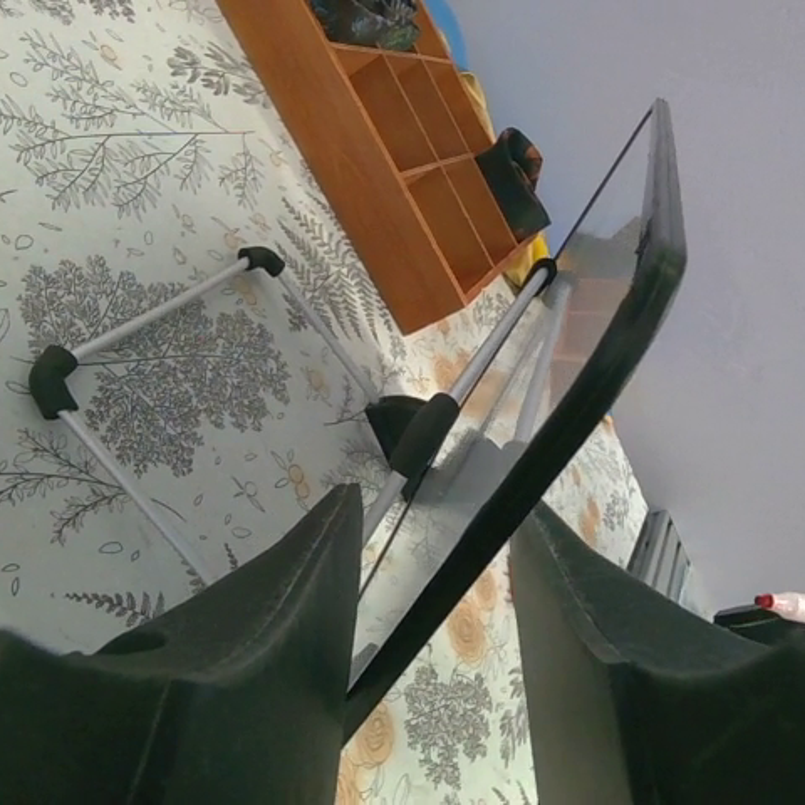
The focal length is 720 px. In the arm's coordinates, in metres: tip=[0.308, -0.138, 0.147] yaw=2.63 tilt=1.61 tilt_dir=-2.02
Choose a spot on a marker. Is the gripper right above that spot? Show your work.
Marker: at (779, 602)
Spot straight below the gripper: (54, 665)
Offset right in the picture ≈ 0.110 m
Offset up in the picture ≈ 0.013 m
Picture right, in the arm's axes = (cos(yaw), sin(yaw)) = (cos(2.63), sin(2.63)) = (-0.872, 0.490)
Picture up, in the arm's axes = (-sin(yaw), cos(yaw)) = (-0.490, -0.872)
Move = offset right * picture right + offset up * picture up = 0.110 * (-0.872, 0.490) + 0.013 * (-0.490, -0.872) = (-0.102, 0.043) m
Goal = tip + move = (0.308, -0.138) + (-0.102, 0.043) = (0.206, -0.095) m
Length of the move = sqrt((-0.102)^2 + 0.043^2) = 0.111 m
Lined up (within 0.02 m)? 0.111 >= 0.02, so no
